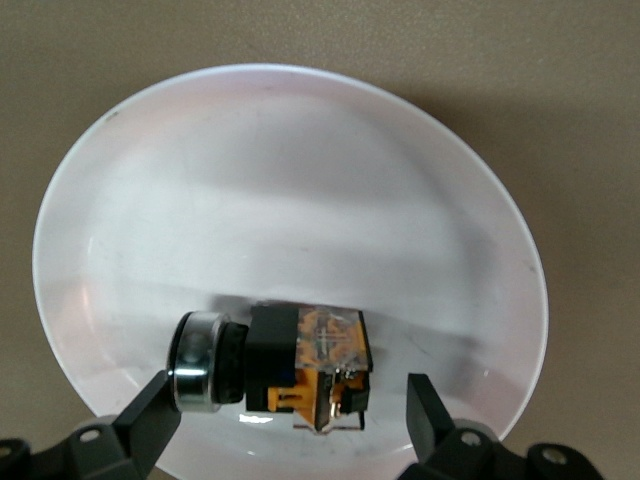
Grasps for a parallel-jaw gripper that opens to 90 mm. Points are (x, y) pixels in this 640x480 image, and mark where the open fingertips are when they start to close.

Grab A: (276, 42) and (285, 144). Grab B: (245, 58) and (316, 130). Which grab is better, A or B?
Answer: A

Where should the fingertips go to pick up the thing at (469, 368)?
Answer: [[241, 29], [258, 157]]

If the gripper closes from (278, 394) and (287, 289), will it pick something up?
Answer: Yes

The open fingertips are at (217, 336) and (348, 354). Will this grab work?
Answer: No

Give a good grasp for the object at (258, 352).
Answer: [[180, 308], [391, 337]]

